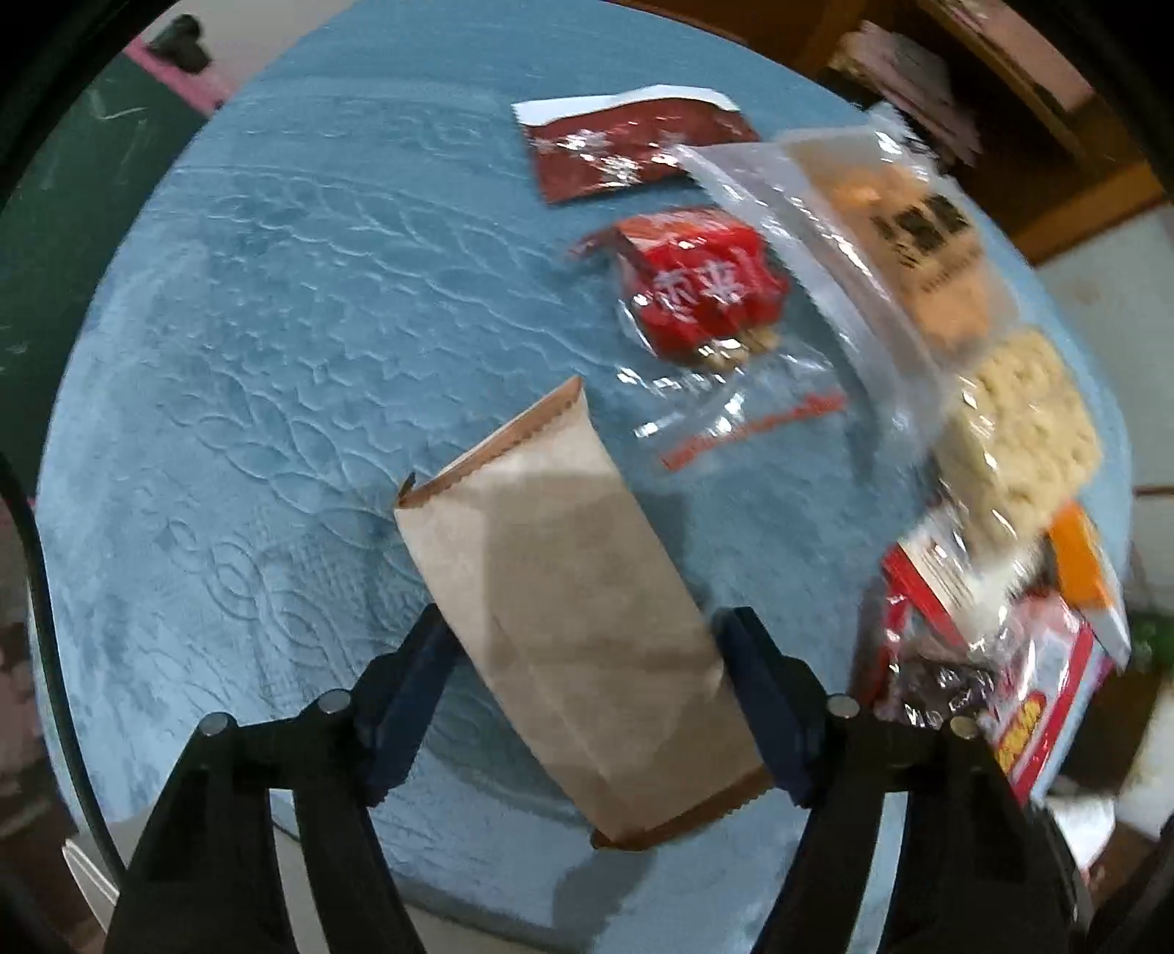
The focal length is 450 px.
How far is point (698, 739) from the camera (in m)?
0.10
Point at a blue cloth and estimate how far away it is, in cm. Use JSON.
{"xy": [257, 330], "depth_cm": 11.6}
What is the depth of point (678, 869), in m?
0.12
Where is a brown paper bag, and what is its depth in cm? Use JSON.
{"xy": [565, 587], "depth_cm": 9.5}
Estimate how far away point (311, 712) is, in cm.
6.7
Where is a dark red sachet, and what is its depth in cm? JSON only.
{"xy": [624, 147], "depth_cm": 11.5}
